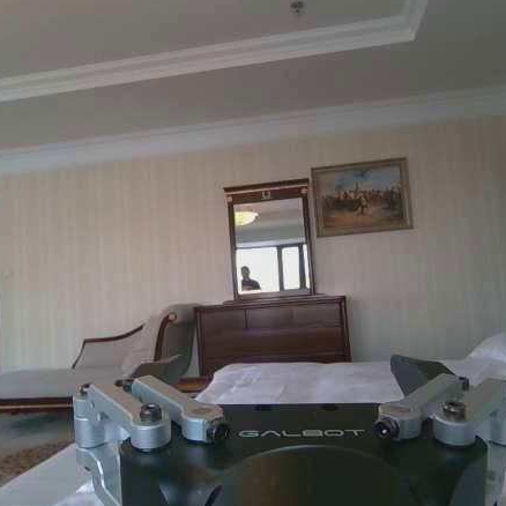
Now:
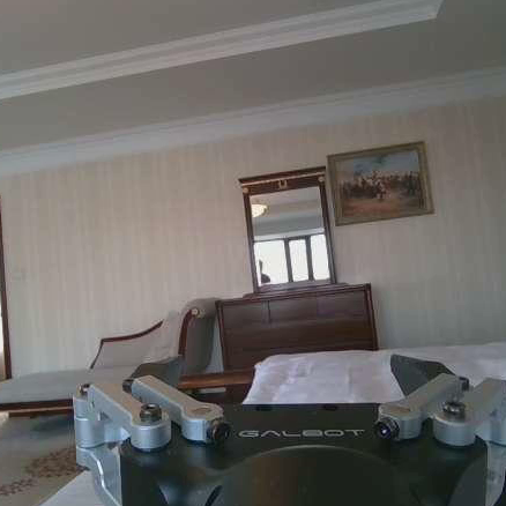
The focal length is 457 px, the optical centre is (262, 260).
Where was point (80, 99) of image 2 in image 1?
[69, 106]
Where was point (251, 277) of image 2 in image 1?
[231, 285]
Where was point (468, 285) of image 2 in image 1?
[444, 301]
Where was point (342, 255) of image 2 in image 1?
[322, 266]
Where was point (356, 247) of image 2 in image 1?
[335, 259]
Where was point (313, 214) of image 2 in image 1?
[295, 224]
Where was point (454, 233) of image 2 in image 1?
[432, 249]
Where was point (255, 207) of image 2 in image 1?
[244, 215]
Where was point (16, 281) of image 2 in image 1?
[4, 279]
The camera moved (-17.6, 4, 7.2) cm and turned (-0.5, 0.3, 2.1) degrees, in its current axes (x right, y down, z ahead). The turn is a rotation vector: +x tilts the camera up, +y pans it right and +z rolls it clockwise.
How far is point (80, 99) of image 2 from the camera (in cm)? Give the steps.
Same point in image 1: (69, 106)
Lens distortion: small
With the camera's turn undone = (69, 106) rotated by (0.5, -0.3, -2.1) degrees = (60, 108)
Shift in x = 60 − 80 = -20 px
Pixels from centre = 60 − 262 = -202 px
Depth = (focal length × move right − pixels from centre × move ahead) ÷ shift = (457 × (-17.6) − (-202) × 7.2) ÷ (-20) = (-8043.2 − (-1454.4)) ÷ (-20) = -6588.8 ÷ (-20) = 329.4 cm
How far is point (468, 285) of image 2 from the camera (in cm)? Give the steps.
Same point in image 1: (444, 301)
Lens distortion: small
With the camera's turn undone = (444, 301) rotated by (0.5, -0.3, -2.1) degrees = (442, 290)
Shift in x = 442 − 468 = -26 px
Pixels from centre = 442 − 262 = 180 px
Depth = (focal length × move right − pixels from centre × move ahead) ÷ shift = (457 × (-17.6) − 180 × 7.2) ÷ (-26) = (-8043.2 − 1296) ÷ (-26) = -9339.2 ÷ (-26) = 359.2 cm
